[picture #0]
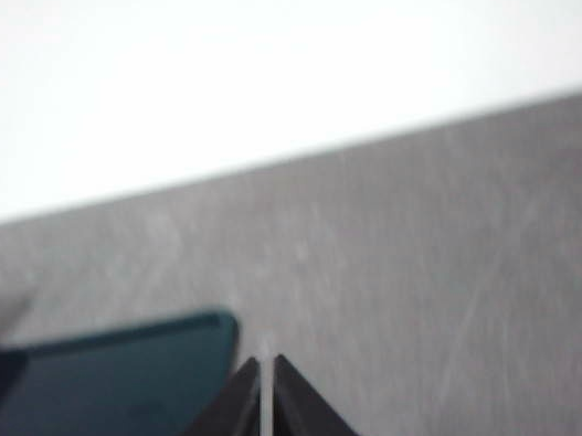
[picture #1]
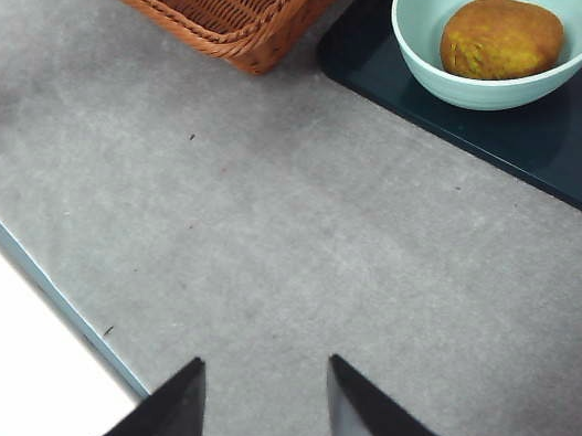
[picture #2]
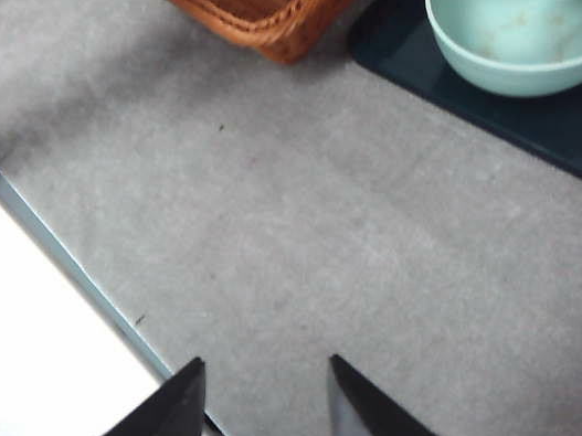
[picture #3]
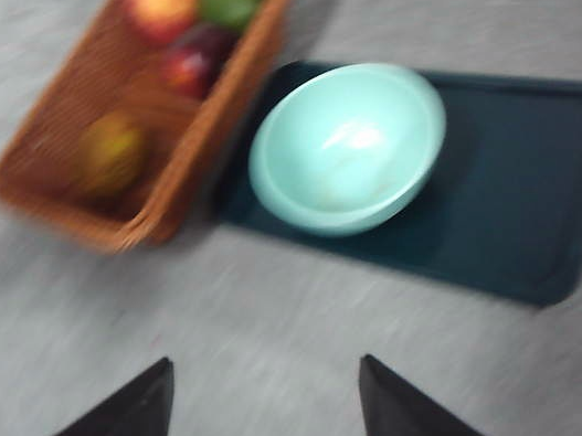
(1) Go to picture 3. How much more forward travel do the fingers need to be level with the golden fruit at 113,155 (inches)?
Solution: Approximately 12.7 in
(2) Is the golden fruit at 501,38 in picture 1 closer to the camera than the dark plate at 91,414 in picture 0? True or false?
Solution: True
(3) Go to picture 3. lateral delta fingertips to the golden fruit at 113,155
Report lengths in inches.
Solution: Left 5.1 in
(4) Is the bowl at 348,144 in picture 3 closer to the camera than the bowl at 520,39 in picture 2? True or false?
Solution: False
